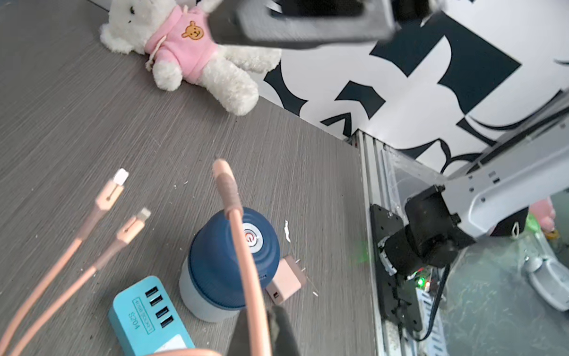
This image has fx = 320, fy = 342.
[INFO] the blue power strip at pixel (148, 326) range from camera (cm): 30
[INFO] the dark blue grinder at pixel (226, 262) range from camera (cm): 29
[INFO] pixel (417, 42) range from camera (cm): 63
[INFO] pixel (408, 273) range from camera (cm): 54
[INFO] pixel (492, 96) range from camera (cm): 70
